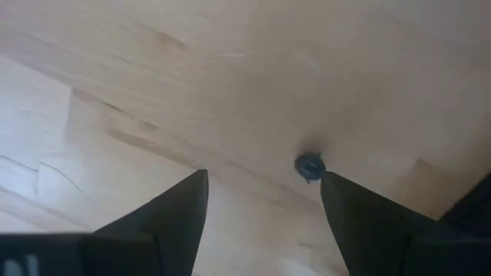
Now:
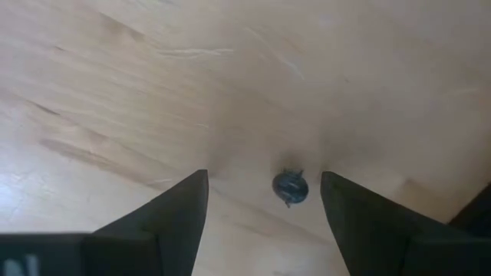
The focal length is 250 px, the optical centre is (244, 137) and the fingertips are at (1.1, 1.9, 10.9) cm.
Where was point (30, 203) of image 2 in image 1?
[100, 181]
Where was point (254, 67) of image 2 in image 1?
[276, 66]
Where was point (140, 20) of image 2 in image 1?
[184, 33]
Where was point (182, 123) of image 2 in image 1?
[218, 114]
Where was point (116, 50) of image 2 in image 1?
[165, 57]
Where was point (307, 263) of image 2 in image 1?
[324, 234]
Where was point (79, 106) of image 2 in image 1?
[137, 103]
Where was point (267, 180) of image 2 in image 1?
[290, 160]
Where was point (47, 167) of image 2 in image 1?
[112, 152]
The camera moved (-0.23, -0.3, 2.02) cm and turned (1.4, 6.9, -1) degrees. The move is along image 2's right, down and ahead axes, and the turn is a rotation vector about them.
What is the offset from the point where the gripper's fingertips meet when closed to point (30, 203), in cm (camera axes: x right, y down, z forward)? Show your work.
In image 1: (100, 181)
Lens distortion: small
Without the rotation = (100, 181) rotated by (-1.4, -6.9, 1) degrees = (55, 188)
Disparity in x = 55 - 30 = 25 px
Pixels from centre = 55 - 244 = -189 px
Depth = (focal length × move right - pixels from centre × move ahead) / disparity = (250 × (-0.23) - (-189) × 2.02) / 25 = (-57.5 - (-381.78)) / 25 = 324.28 / 25 = 13.0 cm
Right of the camera ≈ -11.3 cm
Down from the camera ≈ 3.5 cm
Offset = (right, down, depth) - fingertips = (-11.3, 3.5, 13.0) - (1.1, 1.9, 10.9) = (-12.4, 1.6, 2.1) cm
Between the fingers? no
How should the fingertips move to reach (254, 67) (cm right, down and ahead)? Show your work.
In image 1: (276, 66)
Lens distortion: small
Without the rotation = (276, 66) rotated by (-1.4, -6.9, 1) degrees = (247, 73)
Disparity in x = 247 - 254 = -7 px, too small to triangulate
Depth ≈ 9.2 cm
Right of the camera = (x - centre x) × depth / focal length = (254 - 244) × 9.2 / 250 = 0.4 cm
Down from the camera = (y - centre y) × depth / focal length = (67 - 137) × 9.2 / 250 = -2.6 cm
Offset = (right, down, depth) - fingertips = (0.4, -2.6, 9.2) - (1.1, 1.9, 10.9) = (-0.7, -4.5, -1.7) cm
Between the fingers? no
